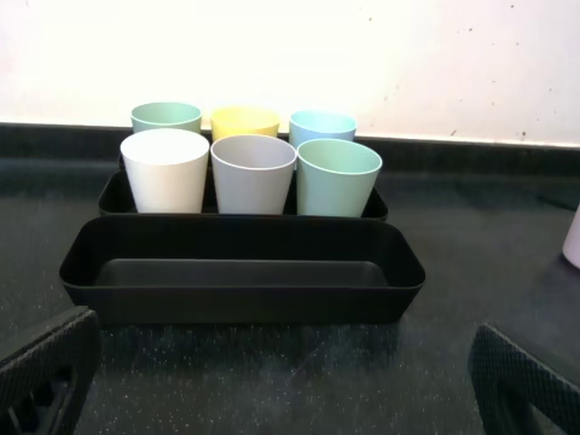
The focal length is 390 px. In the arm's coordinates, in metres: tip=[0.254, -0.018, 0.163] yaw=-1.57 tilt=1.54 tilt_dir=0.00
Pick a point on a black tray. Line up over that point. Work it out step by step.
Black tray: pixel (112, 197)
Spot straight below the gripper: below the image
Offset right in the image: about -0.156 m
Offset up in the image: about 0.265 m
Image right, in the arm's axes = (cos(yaw), sin(yaw)) = (cos(-1.57), sin(-1.57)) = (0.001, -1.000)
Image up, in the arm's axes = (-sin(yaw), cos(yaw)) = (1.000, 0.001)
Move = offset right * image right + offset up * image up = -0.156 * (0.001, -1.000) + 0.265 * (1.000, 0.001) = (0.265, 0.156) m
New position = tip + move = (0.254, -0.018) + (0.265, 0.156) = (0.519, 0.138) m
Length of the move = sqrt(0.265^2 + 0.156^2) = 0.308 m
Lined up before the move (within 0.02 m)? 0.308 >= 0.02, so no
